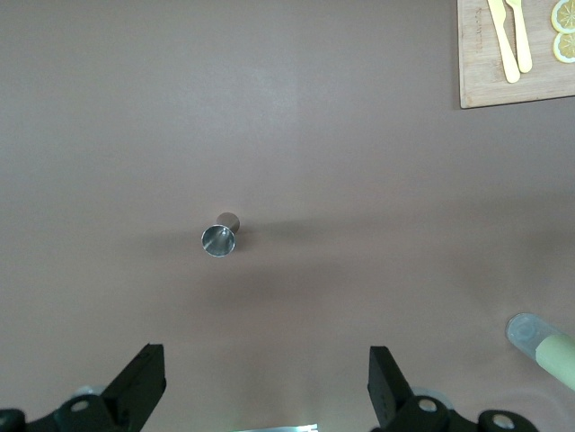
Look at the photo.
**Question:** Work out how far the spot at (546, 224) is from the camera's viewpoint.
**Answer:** ~65.5 cm

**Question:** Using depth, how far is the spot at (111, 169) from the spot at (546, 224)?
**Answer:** ~79.5 cm

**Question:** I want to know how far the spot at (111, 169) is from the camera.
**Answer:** ~58.0 cm

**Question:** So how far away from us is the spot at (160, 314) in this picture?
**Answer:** ~63.9 cm

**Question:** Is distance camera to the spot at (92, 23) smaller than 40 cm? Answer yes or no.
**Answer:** no

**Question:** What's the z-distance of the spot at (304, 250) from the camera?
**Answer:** ~63.3 cm

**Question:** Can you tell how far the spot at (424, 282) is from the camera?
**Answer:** ~66.2 cm

